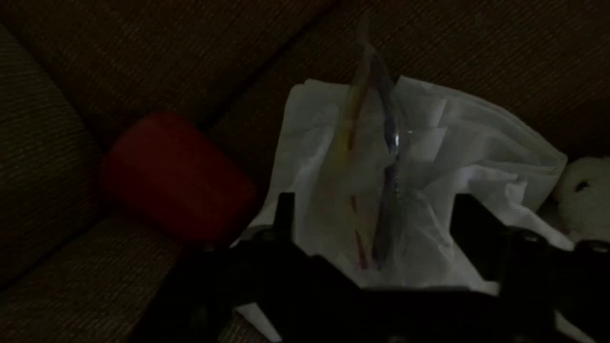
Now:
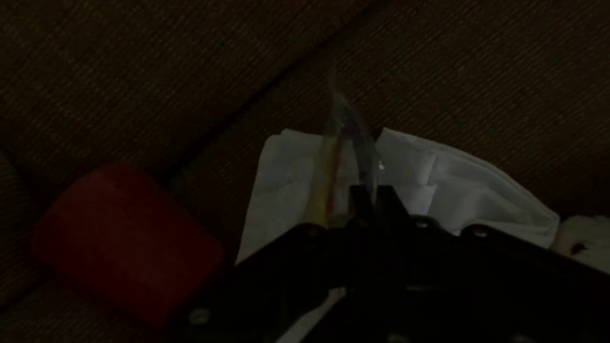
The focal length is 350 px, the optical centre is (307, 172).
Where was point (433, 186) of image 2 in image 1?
[444, 128]
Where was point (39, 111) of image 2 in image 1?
[96, 67]
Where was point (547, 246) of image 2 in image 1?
[552, 183]
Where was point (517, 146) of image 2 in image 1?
[531, 91]
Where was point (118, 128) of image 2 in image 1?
[162, 81]
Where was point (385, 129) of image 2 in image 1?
[401, 77]
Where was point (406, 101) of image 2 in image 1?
[423, 49]
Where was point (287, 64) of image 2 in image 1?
[310, 17]
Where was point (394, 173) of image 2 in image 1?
[410, 117]
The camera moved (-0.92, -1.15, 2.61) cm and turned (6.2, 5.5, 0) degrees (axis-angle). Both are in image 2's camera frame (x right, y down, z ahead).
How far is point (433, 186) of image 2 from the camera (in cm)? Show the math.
In image 1: (444, 128)
Lens distortion: small
With the camera's turn undone = (444, 128) rotated by (-6.2, -5.5, 0) degrees = (406, 167)
Shift in x = 406 - 433 = -27 px
Pixels from centre = 406 - 307 = 99 px
Depth = (focal length × move right - pixels from centre × move ahead) / shift = (350 × (-0.92) - 99 × 2.61) / (-27) = (-322 - 258.39) / (-27) = -580.39 / (-27) = 21.5 cm
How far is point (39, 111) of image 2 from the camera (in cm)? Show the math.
In image 1: (96, 67)
Lens distortion: small
With the camera's turn undone = (96, 67) rotated by (-6.2, -5.5, 0) degrees = (54, 102)
Shift in x = 54 - 39 = 15 px
Pixels from centre = 54 - 307 = -253 px
Depth = (focal length × move right - pixels from centre × move ahead) / shift = (350 × (-0.92) - (-253) × 2.61) / 15 = (-322 - (-660.33)) / 15 = 338.33 / 15 = 22.6 cm
